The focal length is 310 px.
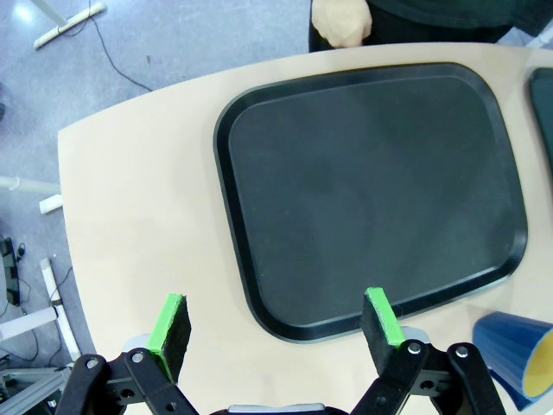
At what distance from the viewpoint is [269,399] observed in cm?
30.5

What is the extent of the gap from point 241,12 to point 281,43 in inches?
10.46

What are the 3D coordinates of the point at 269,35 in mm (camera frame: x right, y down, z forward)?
(-30, -778, 1231)

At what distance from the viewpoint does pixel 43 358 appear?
1176 mm

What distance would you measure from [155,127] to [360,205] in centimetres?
23.7

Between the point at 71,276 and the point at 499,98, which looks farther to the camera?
the point at 71,276

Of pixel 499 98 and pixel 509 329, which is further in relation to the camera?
pixel 499 98

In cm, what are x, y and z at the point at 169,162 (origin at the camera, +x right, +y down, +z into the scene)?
(-11.4, -5.3, 31.9)

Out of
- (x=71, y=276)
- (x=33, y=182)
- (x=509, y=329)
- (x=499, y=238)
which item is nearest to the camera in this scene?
(x=509, y=329)

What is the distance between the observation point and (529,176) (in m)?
0.315

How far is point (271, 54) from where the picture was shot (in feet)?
4.019

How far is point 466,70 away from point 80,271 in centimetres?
52.5

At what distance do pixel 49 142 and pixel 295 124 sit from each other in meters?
1.495

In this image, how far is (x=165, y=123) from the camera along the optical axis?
1.054 feet

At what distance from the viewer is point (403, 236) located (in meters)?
0.309

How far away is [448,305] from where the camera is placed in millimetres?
309

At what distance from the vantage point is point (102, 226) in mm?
317

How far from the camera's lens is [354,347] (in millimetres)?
308

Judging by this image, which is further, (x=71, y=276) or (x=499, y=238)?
(x=71, y=276)

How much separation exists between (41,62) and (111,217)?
1.724 metres

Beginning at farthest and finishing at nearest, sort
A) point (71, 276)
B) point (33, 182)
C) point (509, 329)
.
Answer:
point (71, 276) > point (33, 182) > point (509, 329)

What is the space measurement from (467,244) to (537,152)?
0.610 feet

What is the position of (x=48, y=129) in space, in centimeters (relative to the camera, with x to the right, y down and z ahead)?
(-114.6, -41.9, 124.5)
